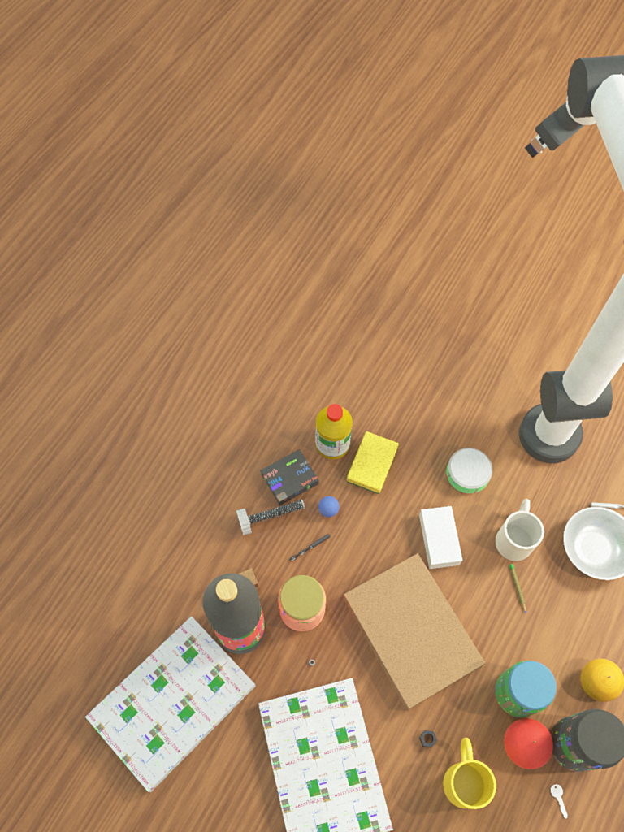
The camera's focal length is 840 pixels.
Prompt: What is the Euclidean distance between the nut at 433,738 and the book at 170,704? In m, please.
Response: 0.45 m

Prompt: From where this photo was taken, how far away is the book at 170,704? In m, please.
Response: 1.45 m

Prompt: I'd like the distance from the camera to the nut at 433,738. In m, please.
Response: 1.44 m

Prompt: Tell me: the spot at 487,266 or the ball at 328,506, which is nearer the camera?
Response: the ball at 328,506

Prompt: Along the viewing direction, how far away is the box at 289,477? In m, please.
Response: 1.63 m

